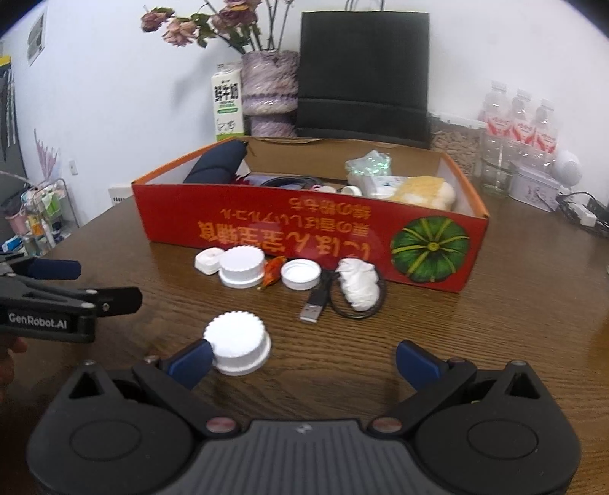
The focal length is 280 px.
**Question:** camera to the smooth white lid @ (301, 274) longer than camera to the white ribbed cap @ (238, 348)? Reply YES or NO.
**Answer:** YES.

**Question:** camera to the counter @ (495, 343) longer than camera to the red box @ (267, 225)? Reply YES or NO.
**Answer:** NO.

**Question:** camera to the orange scrap @ (272, 271) longer than camera to the crumpled white wad @ (360, 284)? Reply YES or NO.
**Answer:** YES.

**Question:** camera to pixel (287, 242) longer than camera to pixel (260, 74)? Reply YES or NO.
**Answer:** NO.

**Question:** camera to pixel (542, 248) longer than camera to pixel (136, 90)? Reply YES or NO.
**Answer:** NO.

**Question:** camera to pixel (407, 193) longer than camera to pixel (216, 62)? Reply YES or NO.
**Answer:** NO.

